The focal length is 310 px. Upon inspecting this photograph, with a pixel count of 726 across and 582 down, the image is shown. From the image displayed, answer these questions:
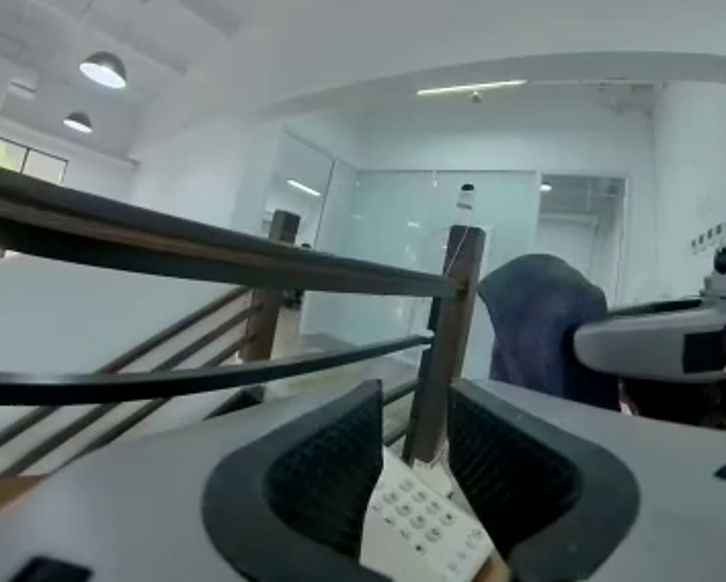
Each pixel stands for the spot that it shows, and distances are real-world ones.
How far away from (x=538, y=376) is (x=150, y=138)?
6996mm

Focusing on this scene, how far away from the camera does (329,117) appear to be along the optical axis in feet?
14.044

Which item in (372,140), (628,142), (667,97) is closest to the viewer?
(667,97)

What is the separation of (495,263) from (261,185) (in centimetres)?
325.7

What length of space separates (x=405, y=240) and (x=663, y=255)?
3.417 meters

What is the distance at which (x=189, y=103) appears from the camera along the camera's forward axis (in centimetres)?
415.1

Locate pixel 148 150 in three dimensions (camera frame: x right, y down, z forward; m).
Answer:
(-4.150, -2.443, 5.041)

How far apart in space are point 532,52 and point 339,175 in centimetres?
390.6

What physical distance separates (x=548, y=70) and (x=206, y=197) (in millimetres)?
3960

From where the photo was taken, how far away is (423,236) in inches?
174.48

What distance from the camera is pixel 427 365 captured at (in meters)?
1.408

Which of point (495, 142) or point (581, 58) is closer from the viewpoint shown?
point (581, 58)

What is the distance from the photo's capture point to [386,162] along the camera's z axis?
4.784 m

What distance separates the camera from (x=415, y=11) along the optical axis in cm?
187.0

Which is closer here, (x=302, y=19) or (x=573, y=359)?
(x=573, y=359)

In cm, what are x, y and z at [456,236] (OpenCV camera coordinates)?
(50.1, -28.8, 159.5)

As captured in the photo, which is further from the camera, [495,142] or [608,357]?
[495,142]

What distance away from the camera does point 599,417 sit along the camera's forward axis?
0.069 m

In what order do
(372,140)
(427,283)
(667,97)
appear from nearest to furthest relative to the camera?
1. (427,283)
2. (667,97)
3. (372,140)

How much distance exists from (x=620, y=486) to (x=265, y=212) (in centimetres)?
413.4

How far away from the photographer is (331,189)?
4931 millimetres

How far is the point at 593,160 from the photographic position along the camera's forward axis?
306.3 cm

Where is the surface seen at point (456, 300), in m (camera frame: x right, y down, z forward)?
(0.464, 0.054, 1.513)
